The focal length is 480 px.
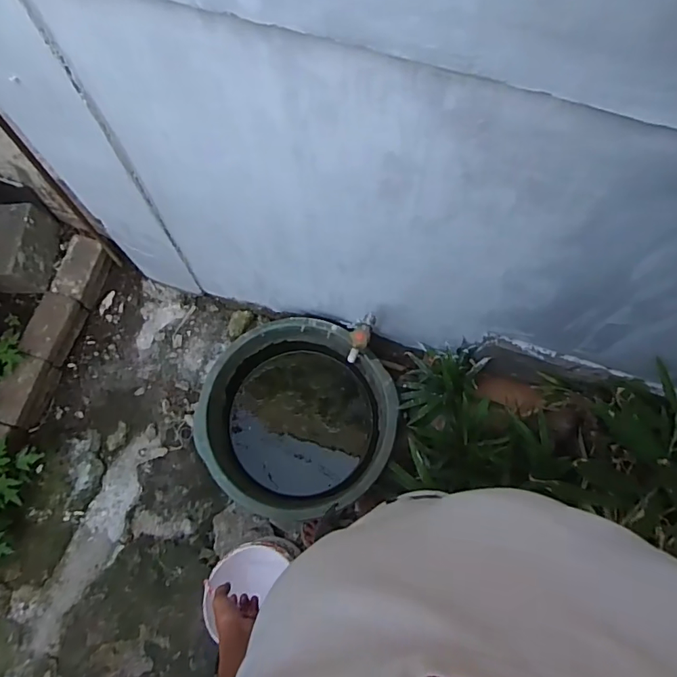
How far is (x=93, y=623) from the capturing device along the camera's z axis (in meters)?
1.418

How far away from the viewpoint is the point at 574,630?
21.8 centimetres

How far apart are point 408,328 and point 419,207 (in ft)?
2.021

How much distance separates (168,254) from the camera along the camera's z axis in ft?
4.954

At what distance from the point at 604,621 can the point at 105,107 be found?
1027 millimetres

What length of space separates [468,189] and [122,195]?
88.5 cm

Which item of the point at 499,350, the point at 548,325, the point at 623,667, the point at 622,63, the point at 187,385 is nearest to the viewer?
the point at 623,667

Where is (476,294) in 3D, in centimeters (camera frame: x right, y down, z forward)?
(31.4, -9.9, 110.4)

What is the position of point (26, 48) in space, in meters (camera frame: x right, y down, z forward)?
(-0.495, -0.460, 0.769)

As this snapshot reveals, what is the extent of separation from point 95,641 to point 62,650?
0.310 feet

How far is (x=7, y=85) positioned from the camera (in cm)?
89.2

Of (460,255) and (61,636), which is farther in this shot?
(61,636)

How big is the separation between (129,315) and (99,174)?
692 mm

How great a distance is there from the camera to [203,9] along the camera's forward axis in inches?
23.76

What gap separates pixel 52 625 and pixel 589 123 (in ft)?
5.915

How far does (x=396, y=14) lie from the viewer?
526 millimetres

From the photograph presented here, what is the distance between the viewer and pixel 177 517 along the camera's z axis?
1522 mm

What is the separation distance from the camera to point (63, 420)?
162.0cm

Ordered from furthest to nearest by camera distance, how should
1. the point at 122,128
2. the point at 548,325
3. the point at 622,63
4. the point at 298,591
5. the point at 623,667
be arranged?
the point at 548,325, the point at 122,128, the point at 622,63, the point at 298,591, the point at 623,667

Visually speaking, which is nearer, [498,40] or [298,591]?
[298,591]

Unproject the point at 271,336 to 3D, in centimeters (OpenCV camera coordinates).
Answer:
(-20.8, -0.7, 149.8)

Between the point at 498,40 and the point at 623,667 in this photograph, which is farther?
the point at 498,40

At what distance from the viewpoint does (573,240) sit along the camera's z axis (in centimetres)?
80.5
